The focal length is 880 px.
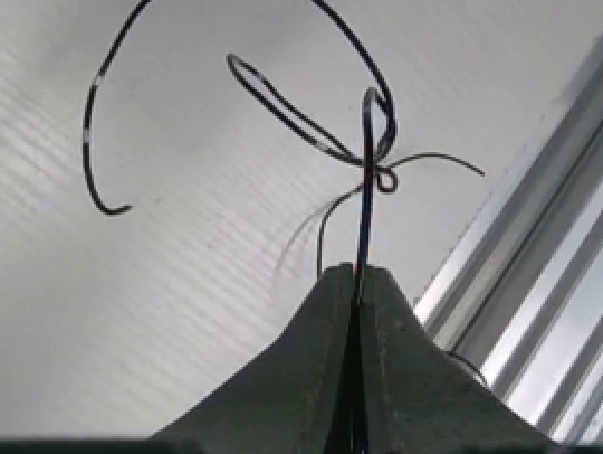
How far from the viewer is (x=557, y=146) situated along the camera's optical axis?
1.205 ft

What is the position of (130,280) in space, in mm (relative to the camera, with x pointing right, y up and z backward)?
(-56, -17, -294)

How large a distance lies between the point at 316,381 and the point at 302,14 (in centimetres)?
23.8

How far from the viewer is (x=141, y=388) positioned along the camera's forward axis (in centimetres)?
29.7

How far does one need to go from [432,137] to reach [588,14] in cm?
9.8

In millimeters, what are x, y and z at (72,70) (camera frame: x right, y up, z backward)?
(-73, 50, -283)

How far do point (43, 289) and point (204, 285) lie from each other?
53mm

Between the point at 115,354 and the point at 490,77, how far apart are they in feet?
0.59

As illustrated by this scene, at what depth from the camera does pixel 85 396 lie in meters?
0.29

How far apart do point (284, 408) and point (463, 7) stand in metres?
0.28

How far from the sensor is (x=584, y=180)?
0.37 metres

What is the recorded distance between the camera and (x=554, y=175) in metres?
0.37

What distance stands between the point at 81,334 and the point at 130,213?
0.136 feet

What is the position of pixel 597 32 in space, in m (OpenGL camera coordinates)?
(0.130, 0.085, -0.373)

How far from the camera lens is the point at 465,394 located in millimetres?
91

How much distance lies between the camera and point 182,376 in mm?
303

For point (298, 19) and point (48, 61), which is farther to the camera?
point (298, 19)

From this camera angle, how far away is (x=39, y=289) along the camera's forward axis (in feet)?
0.93

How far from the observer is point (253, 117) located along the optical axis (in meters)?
0.31
